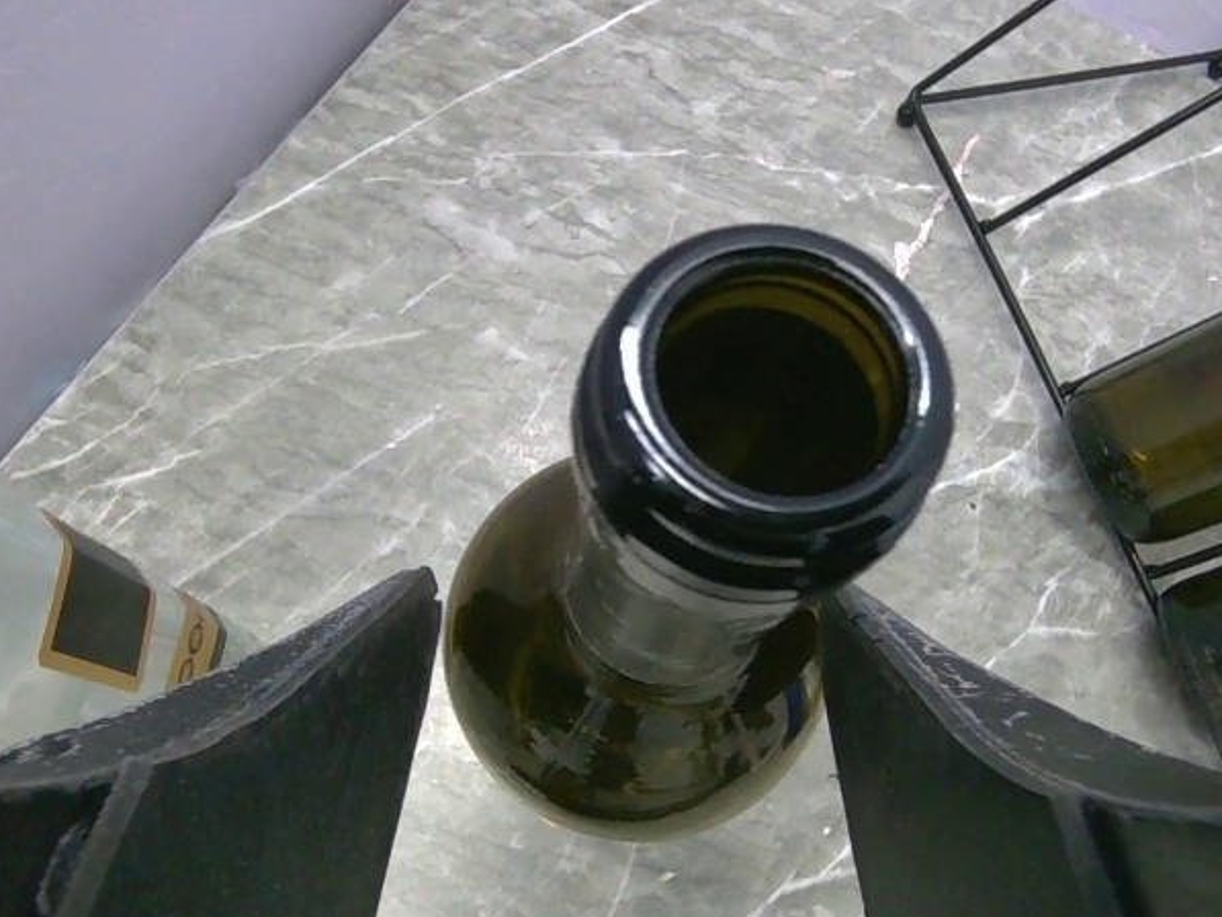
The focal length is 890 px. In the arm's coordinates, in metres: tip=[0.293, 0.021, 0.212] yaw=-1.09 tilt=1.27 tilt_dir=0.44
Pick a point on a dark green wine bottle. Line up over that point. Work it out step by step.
Dark green wine bottle: at (615, 711)
Spot straight below the gripper: (626, 594)
Error right in the picture ≈ -0.002 m
Error up in the picture ≈ -0.018 m
Picture right, in the arm's axes = (cos(yaw), sin(yaw)) = (cos(-1.09), sin(-1.09)) = (0.462, -0.887)
Picture up, in the arm's axes = (-sin(yaw), cos(yaw)) = (0.887, 0.462)
Move = error right * picture right + error up * picture up = -0.002 * (0.462, -0.887) + (-0.018) * (0.887, 0.462) = (-0.017, -0.007) m
New position = tip + move = (0.293, 0.021) + (-0.017, -0.007) = (0.276, 0.014) m
Distance to move = sqrt((-0.017)^2 + (-0.007)^2) = 0.018 m
Lined up before the move (within 0.02 m)? 0.018 < 0.02, so yes
